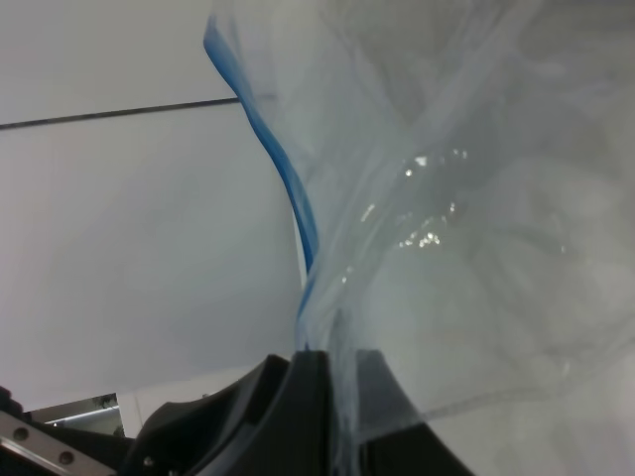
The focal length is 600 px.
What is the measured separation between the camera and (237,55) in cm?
35.8

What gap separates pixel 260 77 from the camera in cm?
35.1
